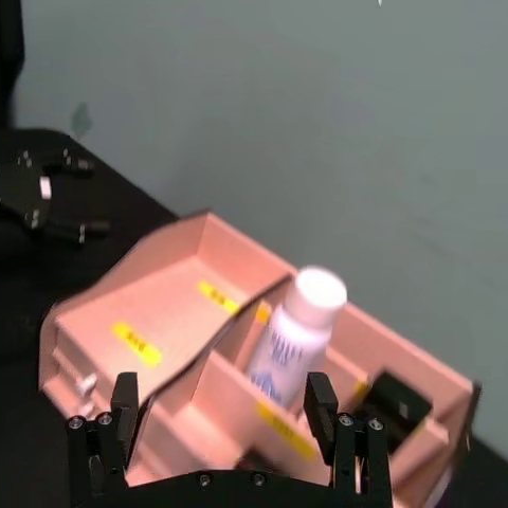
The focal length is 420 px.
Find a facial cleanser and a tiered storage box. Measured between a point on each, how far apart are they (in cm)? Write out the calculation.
Facial cleanser: pixel (300, 331), depth ≈ 26.8 cm
Tiered storage box: pixel (166, 305), depth ≈ 37.6 cm
Difference across the image ≈ 9.5 cm
Depth difference = 37.6 - 26.8 = 10.8 cm
Straight-line distance = √(difference across the image² + depth difference²) = √(9.5² + 10.8²) = 14.4 cm
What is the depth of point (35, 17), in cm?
82.2
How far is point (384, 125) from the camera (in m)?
0.45
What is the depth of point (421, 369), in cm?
32.4
